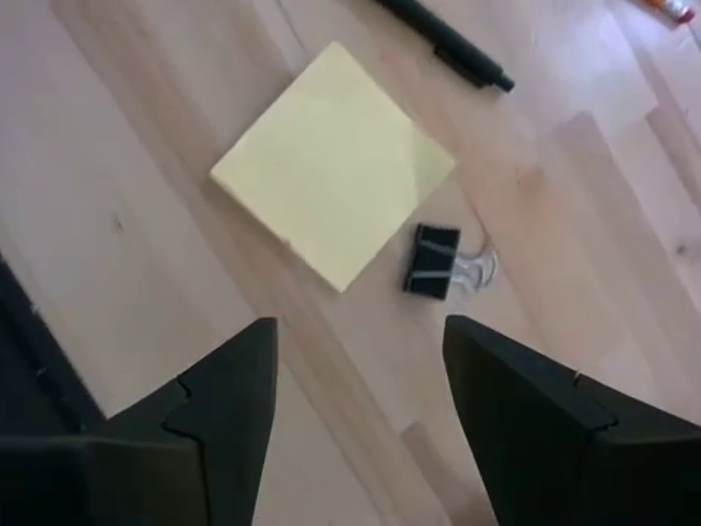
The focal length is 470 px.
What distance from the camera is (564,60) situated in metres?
0.25

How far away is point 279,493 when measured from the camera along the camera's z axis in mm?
202

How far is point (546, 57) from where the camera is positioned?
25.1cm

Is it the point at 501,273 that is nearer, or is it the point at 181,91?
the point at 181,91

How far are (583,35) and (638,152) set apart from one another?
69mm

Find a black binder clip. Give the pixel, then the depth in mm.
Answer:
(434, 260), 217 mm

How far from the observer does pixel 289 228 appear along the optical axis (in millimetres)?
200

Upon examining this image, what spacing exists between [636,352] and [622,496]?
234 mm

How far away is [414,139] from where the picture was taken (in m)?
0.21

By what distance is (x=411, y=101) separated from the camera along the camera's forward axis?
0.23 m

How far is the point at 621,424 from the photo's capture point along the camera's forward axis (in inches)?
2.49

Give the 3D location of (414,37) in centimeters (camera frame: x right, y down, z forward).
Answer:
(3.0, -10.8, 22.9)

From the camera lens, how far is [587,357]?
248mm

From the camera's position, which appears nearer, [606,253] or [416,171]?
[416,171]

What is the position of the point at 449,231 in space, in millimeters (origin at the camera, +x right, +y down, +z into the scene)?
(44, -14, 219)

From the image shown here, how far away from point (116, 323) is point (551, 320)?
20.3 centimetres

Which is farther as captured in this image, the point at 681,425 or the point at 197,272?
the point at 197,272

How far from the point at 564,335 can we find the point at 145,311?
0.654ft
